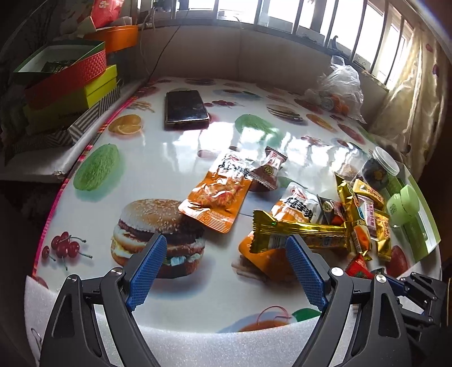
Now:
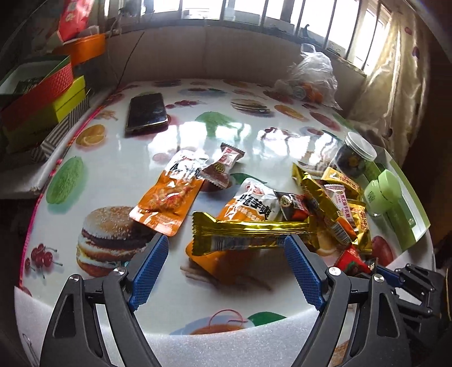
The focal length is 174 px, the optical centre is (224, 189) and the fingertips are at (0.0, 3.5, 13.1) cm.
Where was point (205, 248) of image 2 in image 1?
[263, 246]
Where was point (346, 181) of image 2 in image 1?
[373, 193]
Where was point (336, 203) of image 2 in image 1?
[362, 212]
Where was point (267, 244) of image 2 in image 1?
[314, 244]
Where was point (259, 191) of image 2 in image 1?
[302, 195]
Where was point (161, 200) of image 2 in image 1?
[212, 196]
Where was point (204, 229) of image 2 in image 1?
[263, 227]
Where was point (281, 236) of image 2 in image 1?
[326, 238]
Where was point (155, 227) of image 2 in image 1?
[208, 223]
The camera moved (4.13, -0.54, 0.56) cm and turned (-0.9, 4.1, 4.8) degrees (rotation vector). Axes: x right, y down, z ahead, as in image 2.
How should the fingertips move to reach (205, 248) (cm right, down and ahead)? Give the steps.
In image 1: (263, 246)
Lens distortion: small
With the camera's turn undone = (263, 246) rotated by (0.9, -4.1, -4.8) degrees = (254, 239)
Disparity in x = 254 - 205 = 49 px
Pixels from centre = 254 - 224 = 30 px
Depth = (focal length * move right - pixels from centre * move ahead) / disparity = (174 * 4.13 - 30 * 0.56) / 49 = (718.62 - 16.8) / 49 = 701.82 / 49 = 14.3 cm
Right of the camera ~ -1.7 cm
Down from the camera ~ 5.1 cm
From the fingertips = (right, down, depth) - fingertips = (-1.7, 5.1, 14.3) - (0.0, 3.5, 13.1) = (-1.7, 1.6, 1.2) cm
Between the fingers? no
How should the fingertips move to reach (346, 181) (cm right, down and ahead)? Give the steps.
In image 1: (373, 193)
Lens distortion: too large to triangulate
Depth by eye ~ 21.5 cm
Right of the camera ~ 18.4 cm
Down from the camera ~ -1.2 cm
From the fingertips = (right, down, depth) - fingertips = (18.4, -1.2, 21.5) - (0.0, 3.5, 13.1) = (18.4, -4.7, 8.4) cm
Between the fingers? no
